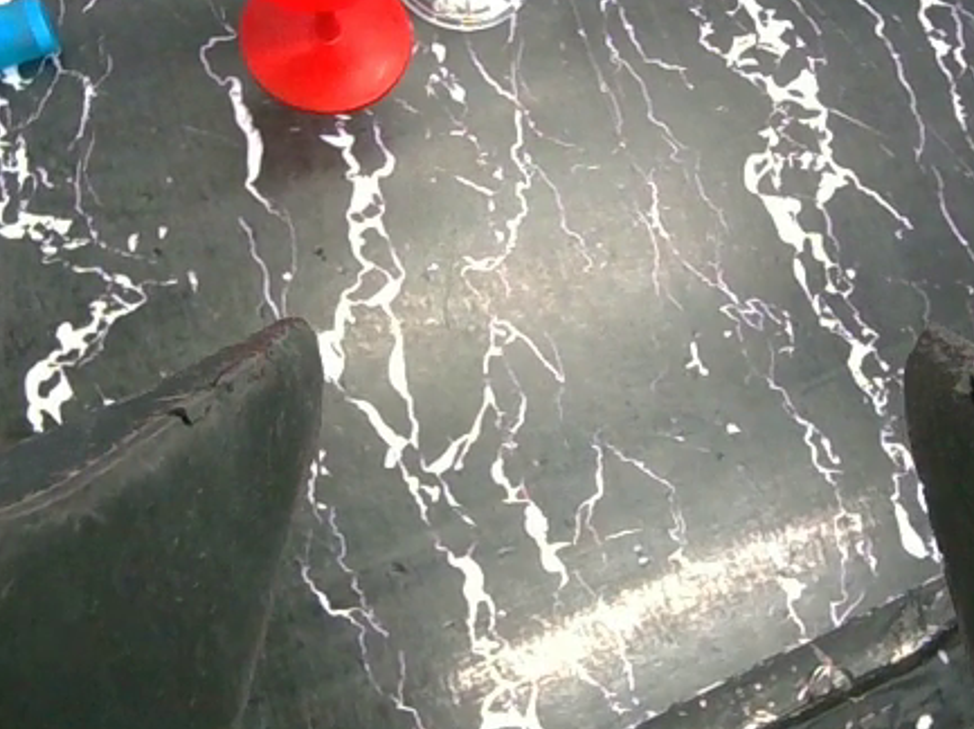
**Question:** Does the right half of the photo contain more or less of the blue cap at pixel (3,34) than the left half?
**Answer:** less

**Question:** Taking leftward in the camera view as positive, is the sideways position of the blue cap at pixel (3,34) minus that of the gripper negative or positive?
**Answer:** positive

